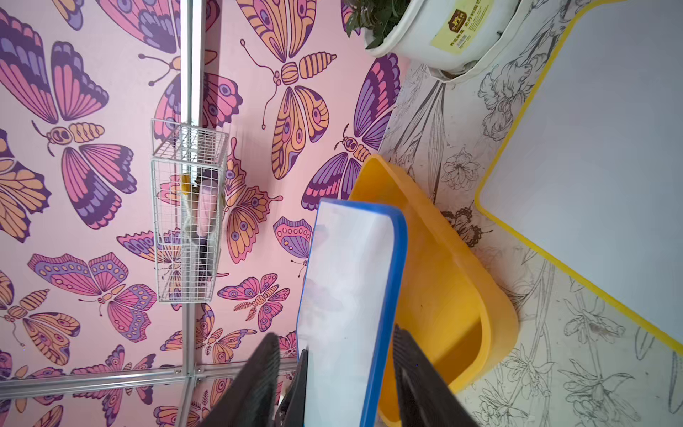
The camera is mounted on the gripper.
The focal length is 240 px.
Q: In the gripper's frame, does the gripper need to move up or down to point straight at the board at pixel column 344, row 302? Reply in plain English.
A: Shift down.
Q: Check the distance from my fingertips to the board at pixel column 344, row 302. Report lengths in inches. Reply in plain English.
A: Distance is 3.1 in.
